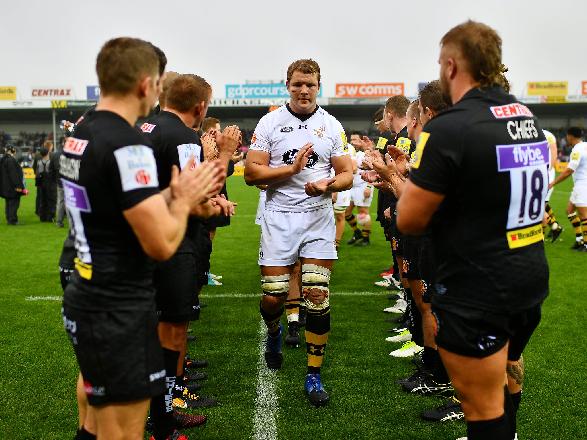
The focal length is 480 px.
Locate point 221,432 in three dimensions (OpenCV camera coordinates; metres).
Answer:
(-0.50, 1.47, 3.30)

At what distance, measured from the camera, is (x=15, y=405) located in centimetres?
364

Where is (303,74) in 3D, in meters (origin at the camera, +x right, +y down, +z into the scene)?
(0.09, -1.23, 4.01)

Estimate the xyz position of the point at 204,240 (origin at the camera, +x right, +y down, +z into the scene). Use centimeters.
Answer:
(-74, 17, 396)

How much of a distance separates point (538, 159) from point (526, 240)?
0.36 m

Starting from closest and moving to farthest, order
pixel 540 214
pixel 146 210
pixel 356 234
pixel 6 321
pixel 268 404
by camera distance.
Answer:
pixel 146 210, pixel 540 214, pixel 268 404, pixel 6 321, pixel 356 234

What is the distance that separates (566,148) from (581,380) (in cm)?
4816

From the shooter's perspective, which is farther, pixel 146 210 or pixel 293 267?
pixel 293 267

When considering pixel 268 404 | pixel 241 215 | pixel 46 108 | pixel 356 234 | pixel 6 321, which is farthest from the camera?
pixel 46 108

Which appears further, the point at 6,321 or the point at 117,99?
the point at 6,321

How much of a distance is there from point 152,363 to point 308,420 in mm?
1881

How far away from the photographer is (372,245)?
436 inches

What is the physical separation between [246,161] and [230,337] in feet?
6.88

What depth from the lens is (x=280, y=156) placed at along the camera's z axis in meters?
4.20

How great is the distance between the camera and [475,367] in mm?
2084

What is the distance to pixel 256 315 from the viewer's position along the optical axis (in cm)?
605

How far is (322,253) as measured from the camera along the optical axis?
13.2 ft

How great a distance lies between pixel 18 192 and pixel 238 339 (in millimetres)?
11496

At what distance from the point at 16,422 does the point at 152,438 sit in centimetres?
114

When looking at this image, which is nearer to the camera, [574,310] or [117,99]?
[117,99]

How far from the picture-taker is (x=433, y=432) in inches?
131

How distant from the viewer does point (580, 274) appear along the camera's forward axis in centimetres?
804

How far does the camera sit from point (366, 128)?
54.3m
